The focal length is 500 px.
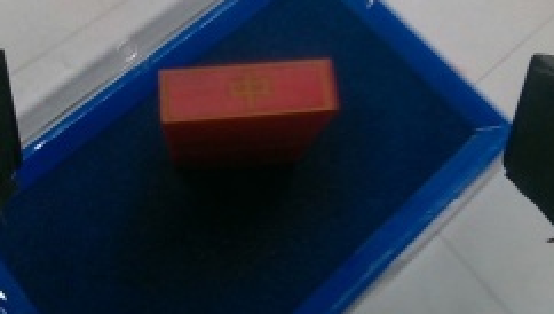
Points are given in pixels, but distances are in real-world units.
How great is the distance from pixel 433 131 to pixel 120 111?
8.5 cm

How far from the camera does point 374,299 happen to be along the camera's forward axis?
0.14 metres

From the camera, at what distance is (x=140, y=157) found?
0.418 ft

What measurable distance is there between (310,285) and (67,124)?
2.88 inches

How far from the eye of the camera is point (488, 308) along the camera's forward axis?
14.5 centimetres

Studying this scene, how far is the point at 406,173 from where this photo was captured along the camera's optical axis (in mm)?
135

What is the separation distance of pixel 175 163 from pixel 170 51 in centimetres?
3.2

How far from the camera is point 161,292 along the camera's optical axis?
121 mm

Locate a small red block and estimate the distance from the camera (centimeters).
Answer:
[248,108], 9.3 centimeters

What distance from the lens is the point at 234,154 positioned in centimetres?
11.8

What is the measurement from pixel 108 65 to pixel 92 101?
0.082 feet

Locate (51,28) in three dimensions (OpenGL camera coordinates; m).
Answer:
(-0.071, 0.040, -0.147)

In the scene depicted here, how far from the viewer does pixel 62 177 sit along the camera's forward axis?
124mm

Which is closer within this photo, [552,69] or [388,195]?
[552,69]

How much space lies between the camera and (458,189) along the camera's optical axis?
0.444 ft

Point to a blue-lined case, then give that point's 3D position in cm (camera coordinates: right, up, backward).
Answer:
(385, 218), at (2.7, -1.5, -13.2)

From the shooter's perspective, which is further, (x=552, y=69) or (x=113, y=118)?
(x=113, y=118)

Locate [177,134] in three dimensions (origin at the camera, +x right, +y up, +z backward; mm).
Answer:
(-20, 5, -97)

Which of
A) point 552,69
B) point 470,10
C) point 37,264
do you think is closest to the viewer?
point 552,69
